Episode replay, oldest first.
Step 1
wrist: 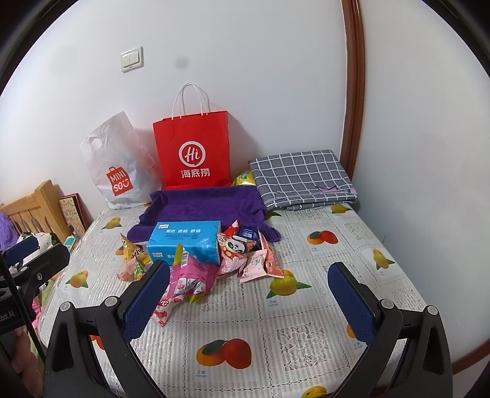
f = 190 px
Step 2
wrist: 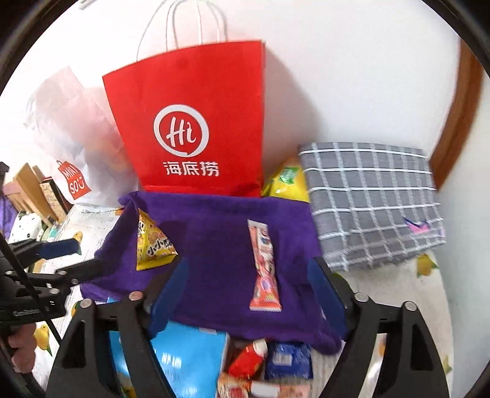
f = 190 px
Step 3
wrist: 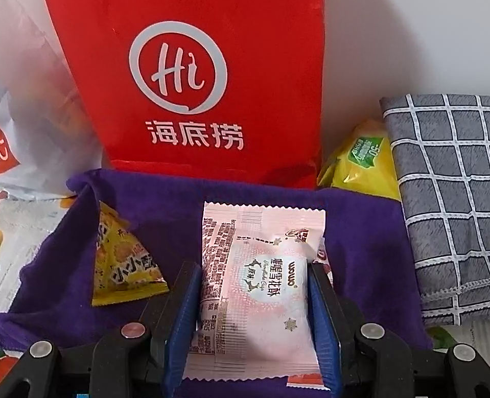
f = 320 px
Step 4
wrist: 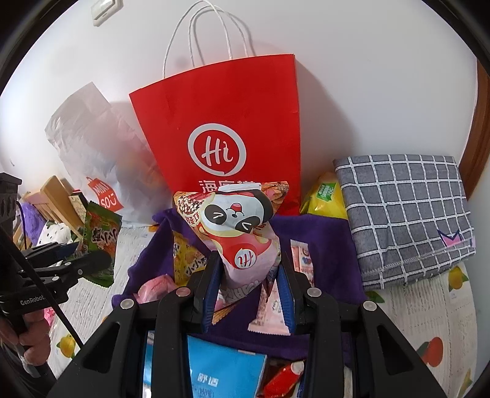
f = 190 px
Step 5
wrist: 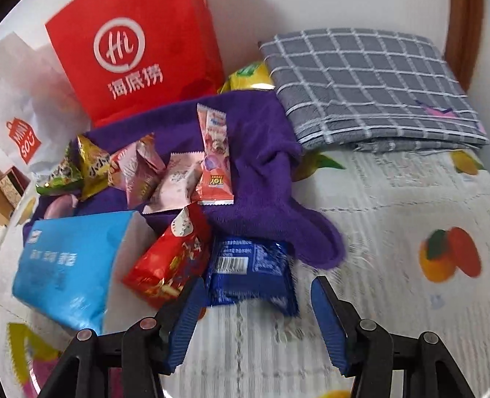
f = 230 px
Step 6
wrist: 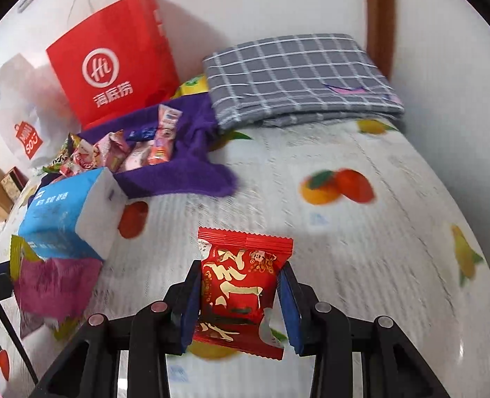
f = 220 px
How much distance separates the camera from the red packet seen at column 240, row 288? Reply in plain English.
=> The red packet seen at column 240, row 288 sits 95 mm from the camera.
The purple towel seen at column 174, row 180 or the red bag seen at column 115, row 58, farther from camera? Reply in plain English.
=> Of the purple towel seen at column 174, row 180 and the red bag seen at column 115, row 58, the more remote from the camera is the red bag.
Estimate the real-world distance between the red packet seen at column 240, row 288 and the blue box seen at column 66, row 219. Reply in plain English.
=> The distance separating the red packet seen at column 240, row 288 and the blue box seen at column 66, row 219 is roughly 178 mm.
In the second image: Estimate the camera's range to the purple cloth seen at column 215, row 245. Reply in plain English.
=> Looking through the camera, the purple cloth seen at column 215, row 245 is about 284 mm away.
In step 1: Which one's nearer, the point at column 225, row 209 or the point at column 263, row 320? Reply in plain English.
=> Looking at the point at column 225, row 209 and the point at column 263, row 320, what sits nearer the lens is the point at column 263, row 320.
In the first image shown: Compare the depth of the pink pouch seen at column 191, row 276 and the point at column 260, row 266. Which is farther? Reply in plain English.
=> From the camera's viewpoint, the farther of the pink pouch seen at column 191, row 276 and the point at column 260, row 266 is the point at column 260, row 266.
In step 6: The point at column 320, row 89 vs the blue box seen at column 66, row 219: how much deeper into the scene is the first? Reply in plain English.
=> The point at column 320, row 89 sits deeper in the scene than the blue box seen at column 66, row 219, by 155 mm.
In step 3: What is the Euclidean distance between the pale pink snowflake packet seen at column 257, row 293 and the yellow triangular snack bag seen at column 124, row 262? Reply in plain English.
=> The vector from the pale pink snowflake packet seen at column 257, row 293 to the yellow triangular snack bag seen at column 124, row 262 has a length of 180 mm.
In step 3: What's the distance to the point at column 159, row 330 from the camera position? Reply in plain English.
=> The depth of the point at column 159, row 330 is 77 mm.
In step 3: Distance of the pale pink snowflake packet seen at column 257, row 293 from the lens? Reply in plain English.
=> The pale pink snowflake packet seen at column 257, row 293 is at a depth of 107 mm.
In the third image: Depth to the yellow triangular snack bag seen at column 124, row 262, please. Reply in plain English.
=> The depth of the yellow triangular snack bag seen at column 124, row 262 is 250 mm.
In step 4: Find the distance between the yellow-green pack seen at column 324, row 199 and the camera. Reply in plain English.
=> The distance from the camera to the yellow-green pack seen at column 324, row 199 is 296 mm.
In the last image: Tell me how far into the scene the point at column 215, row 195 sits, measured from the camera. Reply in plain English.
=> From the lens, the point at column 215, row 195 is about 214 mm away.
